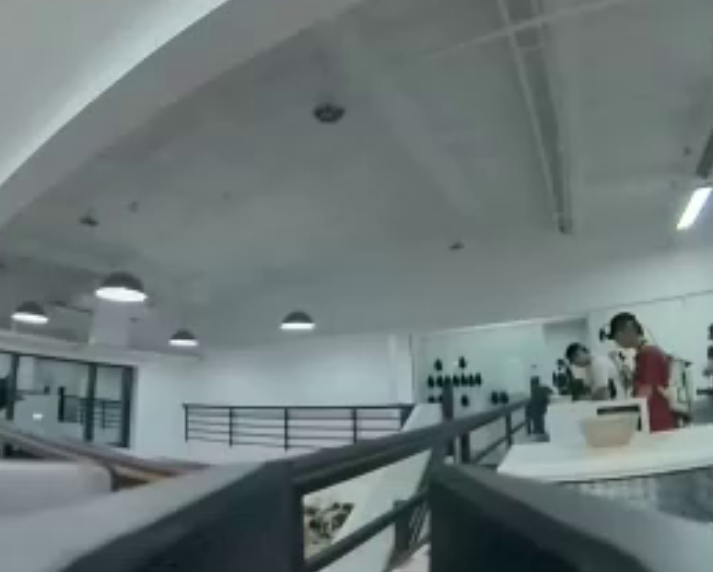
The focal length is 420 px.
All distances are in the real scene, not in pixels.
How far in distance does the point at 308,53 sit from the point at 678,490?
10.593ft

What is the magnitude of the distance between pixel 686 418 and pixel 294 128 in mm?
3849

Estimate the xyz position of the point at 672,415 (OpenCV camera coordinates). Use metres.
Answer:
(1.967, 0.828, 2.174)

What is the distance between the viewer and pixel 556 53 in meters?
2.626

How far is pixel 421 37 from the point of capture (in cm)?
273.9

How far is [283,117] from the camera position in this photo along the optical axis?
139.45 inches

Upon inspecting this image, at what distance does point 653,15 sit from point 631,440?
122.52 inches

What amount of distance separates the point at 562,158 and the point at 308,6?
3727 mm

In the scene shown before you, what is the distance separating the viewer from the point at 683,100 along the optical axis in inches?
119.38

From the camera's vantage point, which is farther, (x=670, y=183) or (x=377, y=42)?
(x=670, y=183)

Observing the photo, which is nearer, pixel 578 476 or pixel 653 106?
pixel 578 476

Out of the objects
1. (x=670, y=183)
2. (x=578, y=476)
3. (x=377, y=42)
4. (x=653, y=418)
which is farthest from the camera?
(x=670, y=183)

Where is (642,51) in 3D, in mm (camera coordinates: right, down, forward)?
(2214, -1812, 2570)

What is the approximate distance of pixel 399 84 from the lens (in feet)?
10.519

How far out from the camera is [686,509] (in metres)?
0.611

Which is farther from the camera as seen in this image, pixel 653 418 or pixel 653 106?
pixel 653 106

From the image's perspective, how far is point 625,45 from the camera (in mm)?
2550

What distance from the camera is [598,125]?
11.551 feet

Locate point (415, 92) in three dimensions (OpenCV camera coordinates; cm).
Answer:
(49.9, -163.8, 330.0)

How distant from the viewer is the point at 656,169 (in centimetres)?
419.3

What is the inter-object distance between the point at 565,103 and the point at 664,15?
107.5 centimetres

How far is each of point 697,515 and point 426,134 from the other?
12.439 ft

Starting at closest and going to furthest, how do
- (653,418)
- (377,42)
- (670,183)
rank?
(653,418)
(377,42)
(670,183)
